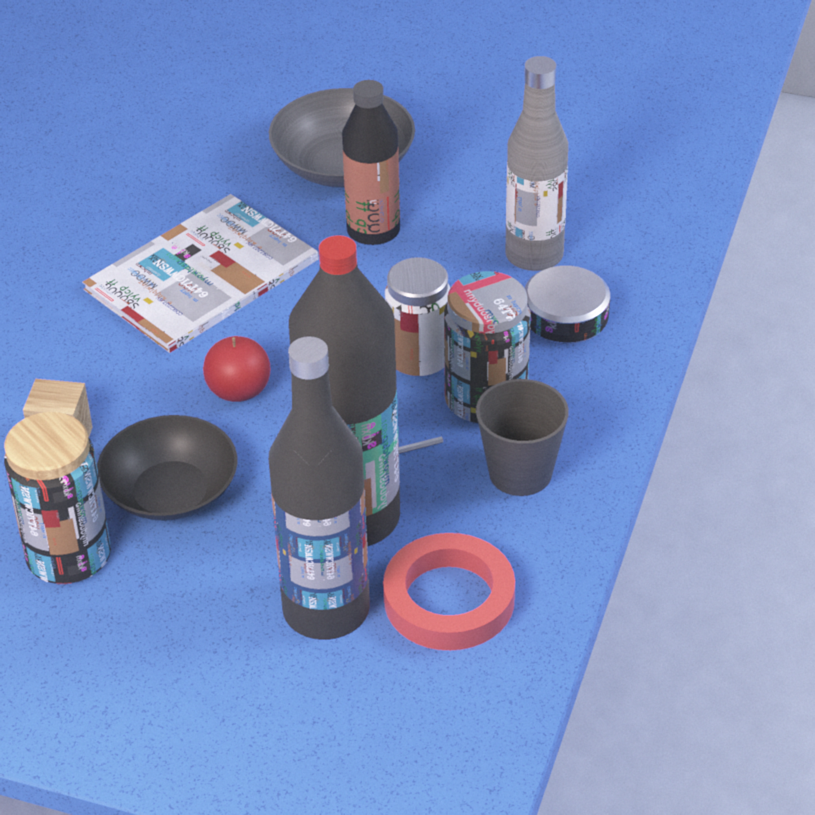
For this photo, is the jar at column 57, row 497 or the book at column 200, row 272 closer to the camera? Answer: jar
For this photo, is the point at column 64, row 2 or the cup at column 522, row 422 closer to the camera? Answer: cup at column 522, row 422
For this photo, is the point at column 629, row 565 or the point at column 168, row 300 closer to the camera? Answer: point at column 168, row 300
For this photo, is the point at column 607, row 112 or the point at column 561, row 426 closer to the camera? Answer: point at column 561, row 426
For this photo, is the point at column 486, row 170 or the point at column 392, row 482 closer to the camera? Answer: point at column 392, row 482
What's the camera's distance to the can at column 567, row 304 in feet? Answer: 6.6
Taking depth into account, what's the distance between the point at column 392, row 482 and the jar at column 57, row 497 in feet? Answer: 1.0
